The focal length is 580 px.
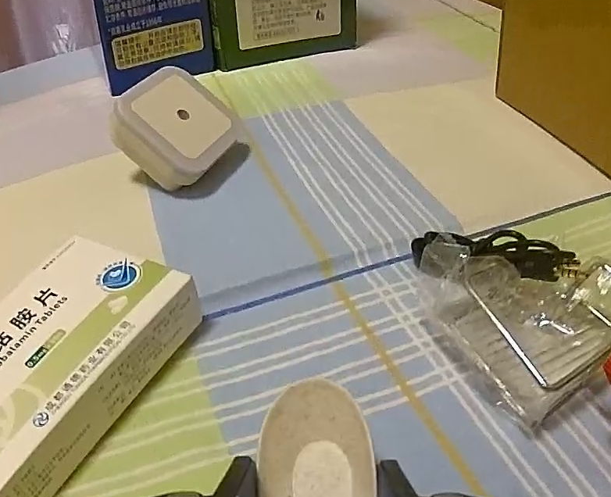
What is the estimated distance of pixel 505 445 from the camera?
0.620 feet

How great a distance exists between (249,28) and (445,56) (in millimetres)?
173

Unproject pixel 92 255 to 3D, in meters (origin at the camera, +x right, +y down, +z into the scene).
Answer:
(-0.093, 0.001, 0.245)

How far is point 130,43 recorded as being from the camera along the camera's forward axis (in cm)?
43.5

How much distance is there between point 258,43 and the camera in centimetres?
47.3

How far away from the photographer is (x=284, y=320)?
0.246m

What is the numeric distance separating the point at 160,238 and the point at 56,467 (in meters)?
0.141

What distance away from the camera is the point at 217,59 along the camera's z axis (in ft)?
1.565

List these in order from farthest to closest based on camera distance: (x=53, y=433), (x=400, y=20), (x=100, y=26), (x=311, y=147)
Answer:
(x=400, y=20) → (x=100, y=26) → (x=311, y=147) → (x=53, y=433)

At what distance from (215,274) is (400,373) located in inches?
3.98

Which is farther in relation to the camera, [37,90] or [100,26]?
[37,90]

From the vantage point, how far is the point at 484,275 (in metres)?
0.227

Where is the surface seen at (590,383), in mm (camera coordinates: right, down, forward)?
(114, 51, 208)

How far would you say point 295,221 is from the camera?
300 millimetres

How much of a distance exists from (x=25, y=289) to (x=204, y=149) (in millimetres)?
131

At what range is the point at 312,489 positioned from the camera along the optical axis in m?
0.143

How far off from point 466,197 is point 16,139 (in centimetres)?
33.2

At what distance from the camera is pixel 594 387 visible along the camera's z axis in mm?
206

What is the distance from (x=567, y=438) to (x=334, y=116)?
0.894 feet

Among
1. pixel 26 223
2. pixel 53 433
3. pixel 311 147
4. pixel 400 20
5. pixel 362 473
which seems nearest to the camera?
pixel 362 473

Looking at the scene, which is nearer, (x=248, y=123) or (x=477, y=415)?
(x=477, y=415)

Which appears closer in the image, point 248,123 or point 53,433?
point 53,433

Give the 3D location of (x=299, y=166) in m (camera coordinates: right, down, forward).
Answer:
(-0.004, -0.049, 0.345)
